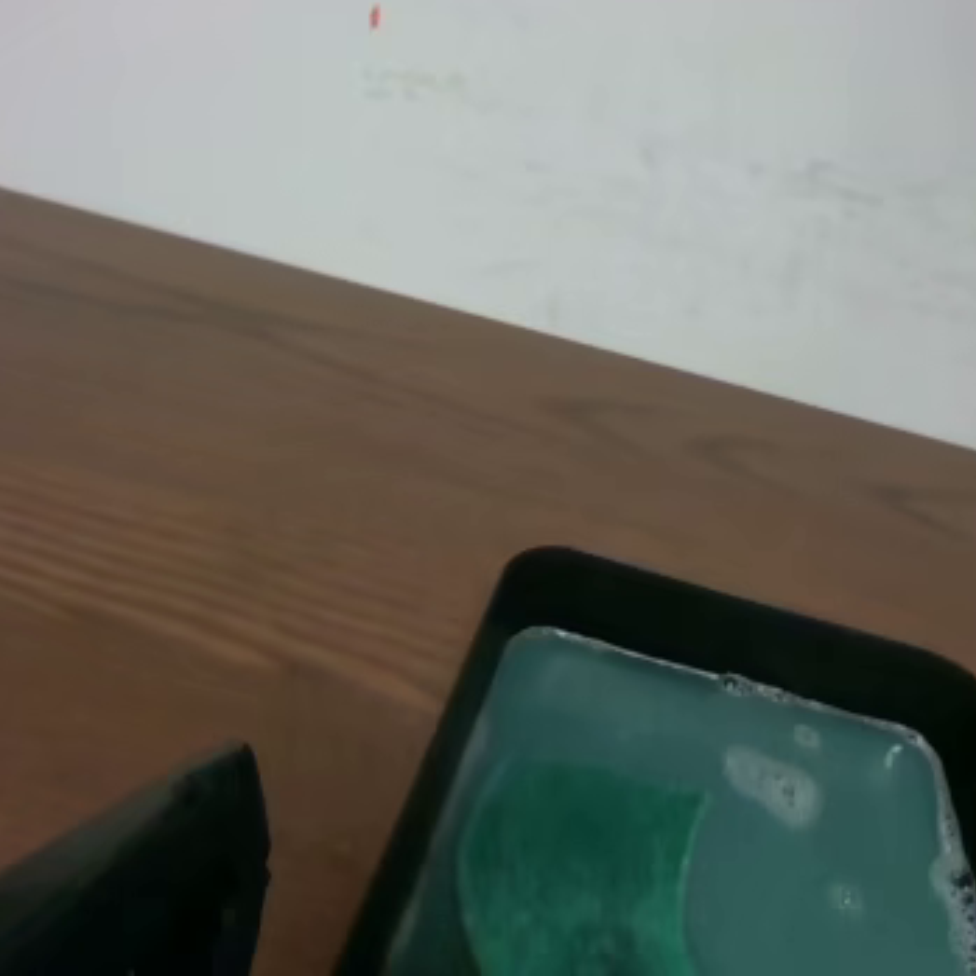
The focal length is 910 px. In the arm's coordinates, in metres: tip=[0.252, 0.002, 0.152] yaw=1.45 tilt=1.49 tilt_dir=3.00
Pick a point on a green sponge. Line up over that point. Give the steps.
Green sponge: pixel (574, 848)
Going straight down, the gripper lands: below the image
Gap right in the image ≈ 0.024 m
Gap up in the image ≈ 0.097 m
Image right, in the arm's axes = (cos(yaw), sin(yaw)) = (cos(1.45), sin(1.45)) = (0.121, 0.993)
Image up, in the arm's axes = (-sin(yaw), cos(yaw)) = (-0.993, 0.121)
Move = gap right * image right + gap up * image up = 0.024 * (0.121, 0.993) + 0.097 * (-0.993, 0.121) = (-0.093, 0.036) m
Target = tip + move = (0.252, 0.002) + (-0.093, 0.036) = (0.159, 0.038) m
Distance to move = sqrt((-0.093)^2 + 0.036^2) = 0.100 m
Lined up before moving (within 0.02 m)? 0.100 >= 0.02, so no
